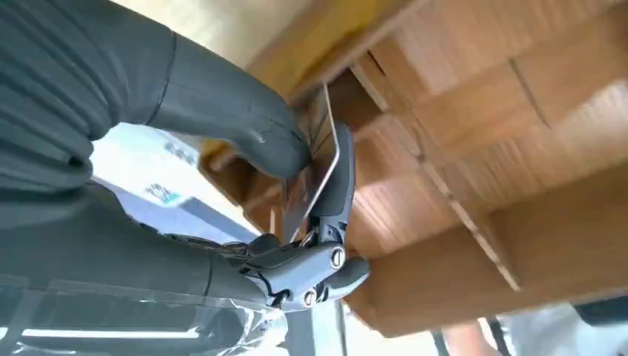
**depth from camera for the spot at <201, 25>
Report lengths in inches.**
7.3 in

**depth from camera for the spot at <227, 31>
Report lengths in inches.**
7.4 in

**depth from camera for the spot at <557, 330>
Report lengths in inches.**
26.0 in

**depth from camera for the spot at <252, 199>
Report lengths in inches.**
7.8 in

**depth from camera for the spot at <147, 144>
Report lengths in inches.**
8.2 in

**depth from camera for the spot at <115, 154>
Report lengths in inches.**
8.4 in

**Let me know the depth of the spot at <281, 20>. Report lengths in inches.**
7.3 in

